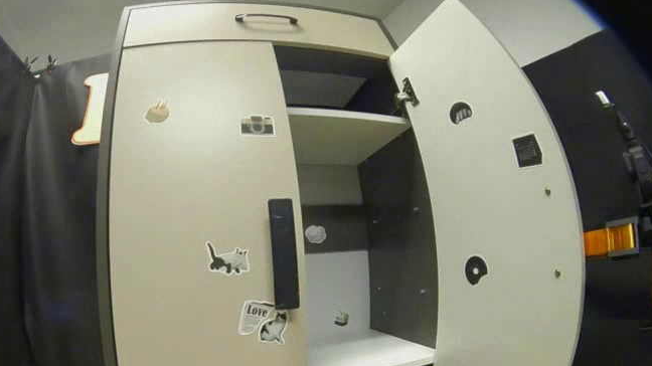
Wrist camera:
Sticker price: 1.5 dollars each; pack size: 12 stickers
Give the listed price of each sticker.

1.5 dollars

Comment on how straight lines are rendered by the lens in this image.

Straight edges look curved, as they would through a wide-angle lens.

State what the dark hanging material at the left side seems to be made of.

It seems to be made of black fabric, like a curtain.

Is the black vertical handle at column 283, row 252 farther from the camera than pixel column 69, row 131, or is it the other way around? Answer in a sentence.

Depth comparison of the black vertical handle at column 283, row 252 and pixel column 69, row 131: the farther is pixel column 69, row 131.

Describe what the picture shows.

A pale cabinet decorated with stickers stands with its right door open, showing mostly empty shelves inside.

